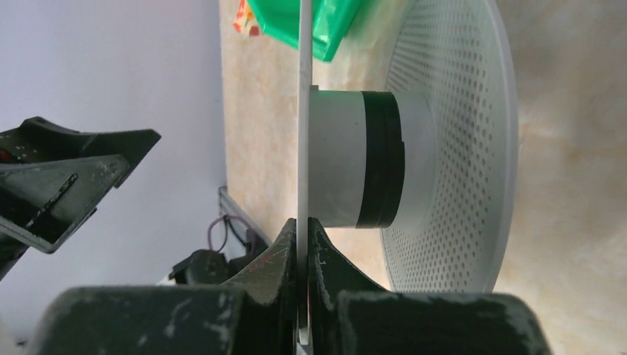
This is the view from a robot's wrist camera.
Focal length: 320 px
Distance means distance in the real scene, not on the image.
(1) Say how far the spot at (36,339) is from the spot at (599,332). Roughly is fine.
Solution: 24 cm
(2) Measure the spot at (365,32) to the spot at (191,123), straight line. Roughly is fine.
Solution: 54 cm
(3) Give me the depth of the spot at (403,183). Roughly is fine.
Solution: 16 cm
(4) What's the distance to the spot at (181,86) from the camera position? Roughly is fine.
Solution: 68 cm
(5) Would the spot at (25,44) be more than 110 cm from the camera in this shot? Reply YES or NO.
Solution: NO
